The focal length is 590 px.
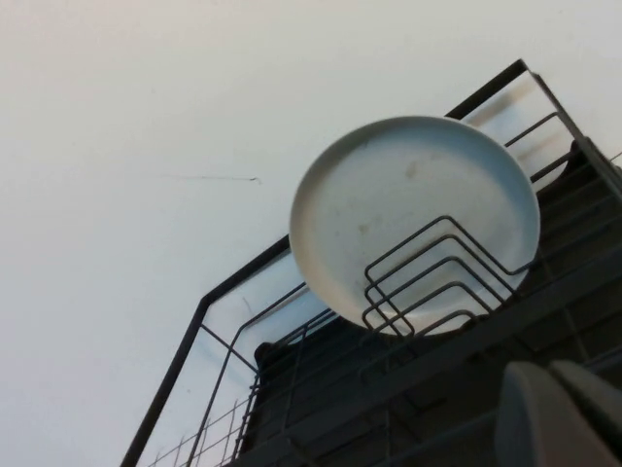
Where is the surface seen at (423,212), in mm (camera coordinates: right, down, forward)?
(82, -19, 399)

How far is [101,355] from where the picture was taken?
0.676 m

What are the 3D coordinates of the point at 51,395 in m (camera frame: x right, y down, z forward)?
(-0.304, 0.187, 0.714)

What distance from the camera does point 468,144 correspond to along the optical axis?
0.373 metres

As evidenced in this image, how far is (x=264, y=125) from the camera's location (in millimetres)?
562

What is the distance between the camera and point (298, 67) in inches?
21.30

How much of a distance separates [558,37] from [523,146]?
0.281 feet

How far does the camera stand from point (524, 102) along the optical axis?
47.1 centimetres

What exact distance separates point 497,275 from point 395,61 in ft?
0.745

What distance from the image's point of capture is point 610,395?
0.097 metres

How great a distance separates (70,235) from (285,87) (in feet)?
1.000

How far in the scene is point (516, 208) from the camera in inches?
14.73

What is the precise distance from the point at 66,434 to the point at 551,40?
668 mm

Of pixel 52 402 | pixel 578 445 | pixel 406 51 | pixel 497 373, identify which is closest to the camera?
pixel 578 445

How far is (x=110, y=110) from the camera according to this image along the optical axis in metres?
0.621

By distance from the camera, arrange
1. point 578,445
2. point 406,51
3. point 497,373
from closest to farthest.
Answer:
1. point 578,445
2. point 497,373
3. point 406,51

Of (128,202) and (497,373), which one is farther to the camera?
(128,202)

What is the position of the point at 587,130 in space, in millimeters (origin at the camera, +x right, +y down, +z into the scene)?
(217, -84, 452)

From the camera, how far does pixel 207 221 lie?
23.60 inches

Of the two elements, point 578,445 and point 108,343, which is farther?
point 108,343

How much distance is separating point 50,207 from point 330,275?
0.400 metres
